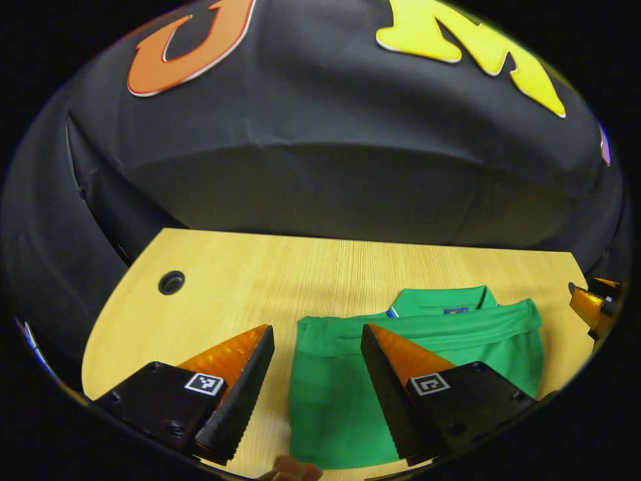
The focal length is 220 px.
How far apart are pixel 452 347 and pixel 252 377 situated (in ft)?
0.801

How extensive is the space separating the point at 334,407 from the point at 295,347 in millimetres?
97

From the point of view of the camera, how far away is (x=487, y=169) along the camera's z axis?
0.690ft

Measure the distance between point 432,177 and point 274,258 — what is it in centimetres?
27.9

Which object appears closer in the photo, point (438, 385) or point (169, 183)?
point (438, 385)

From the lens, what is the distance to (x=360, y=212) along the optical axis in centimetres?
30.3

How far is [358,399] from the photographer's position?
0.167 m

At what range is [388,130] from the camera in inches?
8.30

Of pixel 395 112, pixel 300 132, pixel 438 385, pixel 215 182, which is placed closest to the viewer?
pixel 438 385

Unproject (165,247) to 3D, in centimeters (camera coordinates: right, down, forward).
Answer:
(-34.3, 1.5, 38.2)

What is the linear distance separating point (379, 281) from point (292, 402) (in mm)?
224

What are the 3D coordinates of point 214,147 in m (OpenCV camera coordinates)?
(-0.147, -0.148, 0.246)

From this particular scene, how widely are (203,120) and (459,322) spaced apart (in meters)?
0.468

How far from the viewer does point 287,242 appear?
38.1 cm

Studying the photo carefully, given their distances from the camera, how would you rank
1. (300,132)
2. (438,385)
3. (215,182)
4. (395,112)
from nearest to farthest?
(438,385) → (395,112) → (300,132) → (215,182)

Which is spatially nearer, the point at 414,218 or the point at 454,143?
the point at 454,143

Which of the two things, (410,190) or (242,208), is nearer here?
(410,190)

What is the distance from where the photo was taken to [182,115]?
0.210m

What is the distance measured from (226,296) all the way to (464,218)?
390mm

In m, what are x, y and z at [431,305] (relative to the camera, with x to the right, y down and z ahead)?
(0.153, 0.101, 0.253)

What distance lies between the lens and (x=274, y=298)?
0.288 m

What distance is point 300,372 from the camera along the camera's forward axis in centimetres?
19.8

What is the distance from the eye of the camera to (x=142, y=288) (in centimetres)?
28.9
